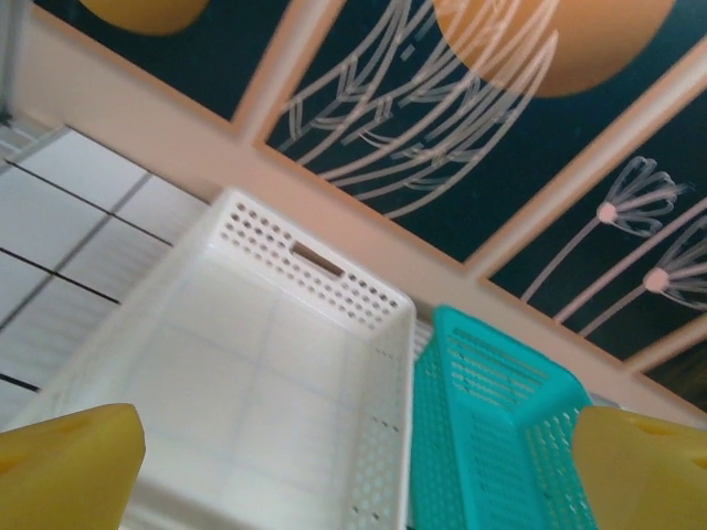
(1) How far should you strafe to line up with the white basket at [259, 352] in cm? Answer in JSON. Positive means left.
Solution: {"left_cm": 9.7}
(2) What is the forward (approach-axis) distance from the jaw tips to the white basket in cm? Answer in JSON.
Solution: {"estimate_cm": 29.1}
